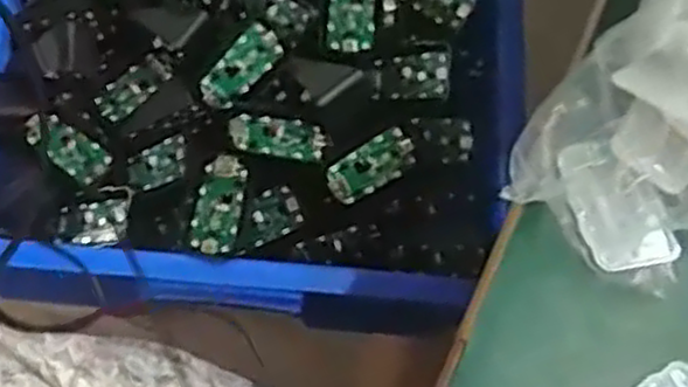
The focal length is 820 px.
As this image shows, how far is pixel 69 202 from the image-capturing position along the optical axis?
553 millimetres

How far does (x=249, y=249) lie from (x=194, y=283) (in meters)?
0.046

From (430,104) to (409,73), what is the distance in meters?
0.032

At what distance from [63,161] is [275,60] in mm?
165

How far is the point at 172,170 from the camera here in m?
0.546

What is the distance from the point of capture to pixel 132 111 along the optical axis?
57.8cm

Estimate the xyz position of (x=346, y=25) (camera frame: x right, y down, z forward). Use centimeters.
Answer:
(-0.2, -11.9, 59.6)

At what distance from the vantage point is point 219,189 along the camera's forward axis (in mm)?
538

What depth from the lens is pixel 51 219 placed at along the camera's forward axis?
0.551 meters

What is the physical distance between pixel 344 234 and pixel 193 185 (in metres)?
0.111

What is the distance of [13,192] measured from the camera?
0.534 metres

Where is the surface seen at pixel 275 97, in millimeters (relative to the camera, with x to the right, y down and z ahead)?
(-51, -68, 581)

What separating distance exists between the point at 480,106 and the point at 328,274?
178 millimetres

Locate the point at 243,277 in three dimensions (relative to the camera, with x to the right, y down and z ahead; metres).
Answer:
(-0.068, 0.055, 0.536)

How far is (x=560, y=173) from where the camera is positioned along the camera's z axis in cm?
43.5

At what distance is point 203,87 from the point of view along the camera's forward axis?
55.5cm

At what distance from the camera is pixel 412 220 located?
0.580 metres
